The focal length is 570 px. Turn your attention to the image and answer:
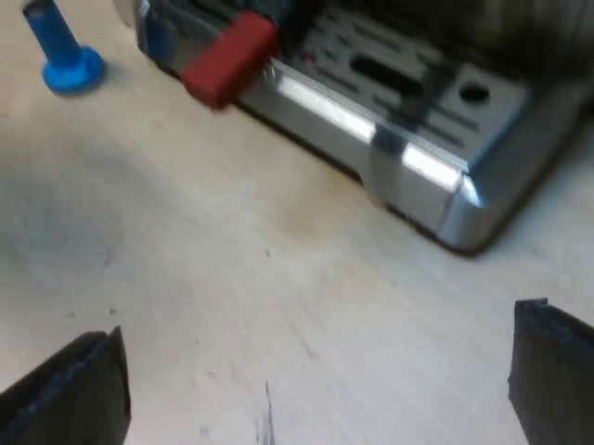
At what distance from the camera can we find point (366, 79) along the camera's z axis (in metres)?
0.376

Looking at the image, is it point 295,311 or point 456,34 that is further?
point 456,34

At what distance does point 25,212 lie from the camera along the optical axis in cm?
41.2

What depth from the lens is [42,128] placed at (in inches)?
18.00

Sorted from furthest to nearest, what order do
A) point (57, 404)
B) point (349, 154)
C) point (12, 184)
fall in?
1. point (12, 184)
2. point (349, 154)
3. point (57, 404)

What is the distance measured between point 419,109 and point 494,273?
0.112m

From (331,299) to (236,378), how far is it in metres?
0.075

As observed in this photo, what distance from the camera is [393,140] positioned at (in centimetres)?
34.8

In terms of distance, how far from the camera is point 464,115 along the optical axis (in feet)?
1.152

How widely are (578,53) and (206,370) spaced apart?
30.3cm

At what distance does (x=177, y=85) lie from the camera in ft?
1.546

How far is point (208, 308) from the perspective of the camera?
14.12 inches

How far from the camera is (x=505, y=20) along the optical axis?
0.379 meters

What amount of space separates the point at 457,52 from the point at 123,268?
0.266 meters

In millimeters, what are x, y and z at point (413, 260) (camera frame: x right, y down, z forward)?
(70, 18, 365)

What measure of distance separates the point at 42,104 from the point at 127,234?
0.534 ft

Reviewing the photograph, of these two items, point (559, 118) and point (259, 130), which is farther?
point (259, 130)

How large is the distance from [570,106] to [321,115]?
0.155 metres

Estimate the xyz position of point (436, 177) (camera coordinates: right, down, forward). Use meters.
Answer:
(0.077, -0.032, 0.332)

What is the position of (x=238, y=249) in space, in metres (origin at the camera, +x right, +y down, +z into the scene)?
(-0.045, 0.012, 0.380)

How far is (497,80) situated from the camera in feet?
1.197

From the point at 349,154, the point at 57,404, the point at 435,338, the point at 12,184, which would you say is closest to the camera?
the point at 57,404

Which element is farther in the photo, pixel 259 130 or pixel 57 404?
pixel 259 130
